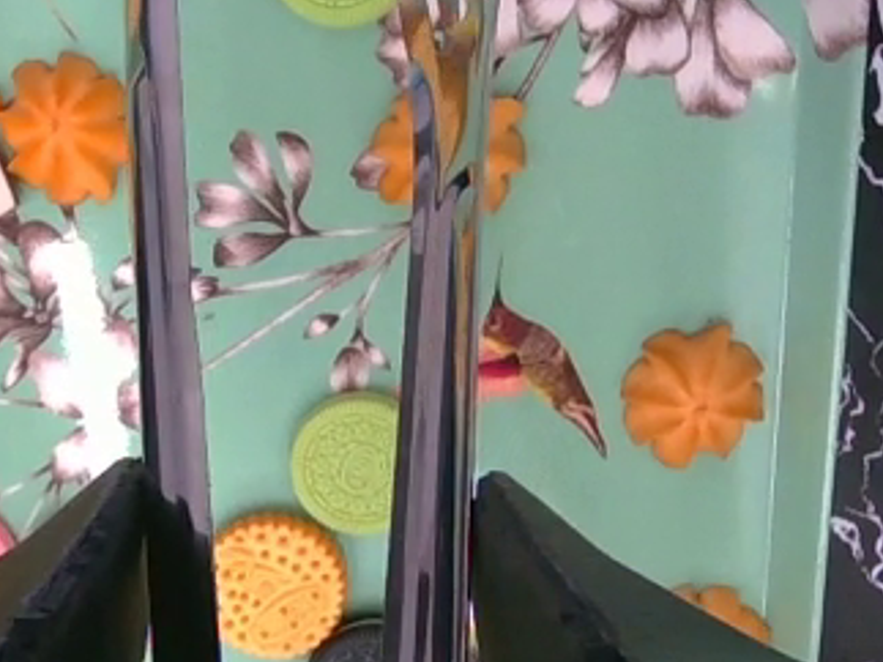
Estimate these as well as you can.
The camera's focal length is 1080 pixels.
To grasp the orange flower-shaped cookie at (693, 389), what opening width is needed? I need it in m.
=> 0.040
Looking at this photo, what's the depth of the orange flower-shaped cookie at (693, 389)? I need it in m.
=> 0.313
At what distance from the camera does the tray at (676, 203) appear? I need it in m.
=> 0.312
